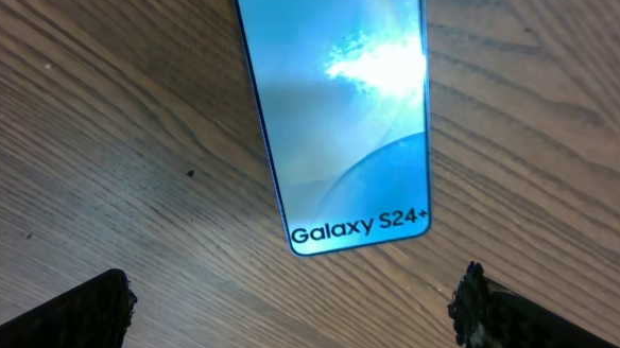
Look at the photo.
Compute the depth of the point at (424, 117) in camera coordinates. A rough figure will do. 158 mm.
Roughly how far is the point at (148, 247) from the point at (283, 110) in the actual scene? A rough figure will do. 106 mm.
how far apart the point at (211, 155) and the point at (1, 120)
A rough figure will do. 96 mm.
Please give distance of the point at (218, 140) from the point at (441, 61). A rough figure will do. 110 mm.
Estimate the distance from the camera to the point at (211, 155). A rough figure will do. 166 mm.
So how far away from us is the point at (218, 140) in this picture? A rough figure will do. 164 mm.
